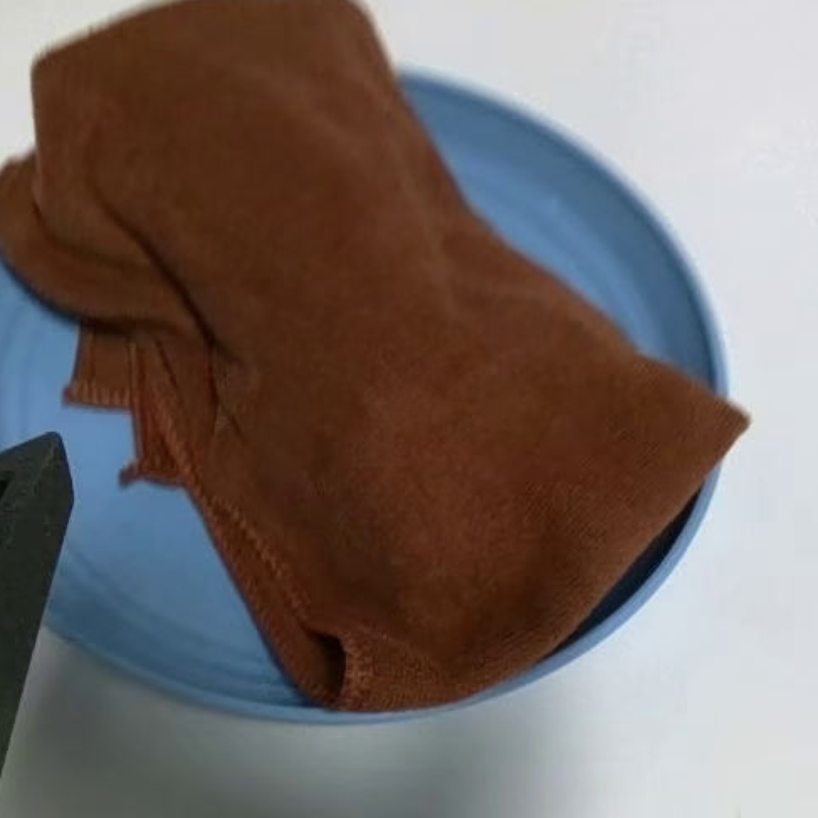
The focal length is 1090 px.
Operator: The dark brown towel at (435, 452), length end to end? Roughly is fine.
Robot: Roughly 18cm.
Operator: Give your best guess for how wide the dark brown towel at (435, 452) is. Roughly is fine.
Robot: 11cm
